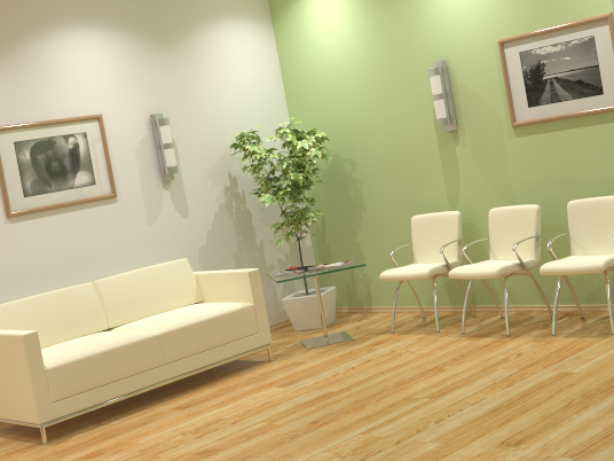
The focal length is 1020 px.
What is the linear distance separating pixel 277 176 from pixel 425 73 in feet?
6.17

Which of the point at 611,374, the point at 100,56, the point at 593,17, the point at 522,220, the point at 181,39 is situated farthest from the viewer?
the point at 181,39

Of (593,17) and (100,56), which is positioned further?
(100,56)

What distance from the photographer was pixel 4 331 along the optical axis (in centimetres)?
691

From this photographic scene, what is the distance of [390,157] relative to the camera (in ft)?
29.4

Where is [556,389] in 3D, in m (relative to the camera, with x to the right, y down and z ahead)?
(1.43, 0.91, 5.87)

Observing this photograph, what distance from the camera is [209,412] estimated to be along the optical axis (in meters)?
6.79

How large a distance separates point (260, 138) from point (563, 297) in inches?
126

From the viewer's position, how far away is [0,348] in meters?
6.87

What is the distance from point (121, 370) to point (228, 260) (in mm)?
2253

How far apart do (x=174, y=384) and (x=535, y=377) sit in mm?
2923

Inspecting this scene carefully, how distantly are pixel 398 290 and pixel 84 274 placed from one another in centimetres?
254

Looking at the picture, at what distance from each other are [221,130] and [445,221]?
7.32 feet

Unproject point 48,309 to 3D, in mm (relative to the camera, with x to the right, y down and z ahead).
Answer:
(-1904, 576, 7511)

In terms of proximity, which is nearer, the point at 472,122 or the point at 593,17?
the point at 593,17

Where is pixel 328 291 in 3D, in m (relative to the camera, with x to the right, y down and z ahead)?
(0.19, 0.55, 9.12)

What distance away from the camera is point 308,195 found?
32.1 ft

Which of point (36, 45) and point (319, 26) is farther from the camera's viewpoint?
point (319, 26)

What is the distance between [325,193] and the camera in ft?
31.6

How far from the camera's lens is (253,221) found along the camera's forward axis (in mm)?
9409

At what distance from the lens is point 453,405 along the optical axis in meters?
5.92

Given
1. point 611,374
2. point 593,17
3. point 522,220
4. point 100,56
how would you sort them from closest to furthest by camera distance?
point 611,374, point 593,17, point 522,220, point 100,56

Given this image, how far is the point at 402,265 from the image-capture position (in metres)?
9.10
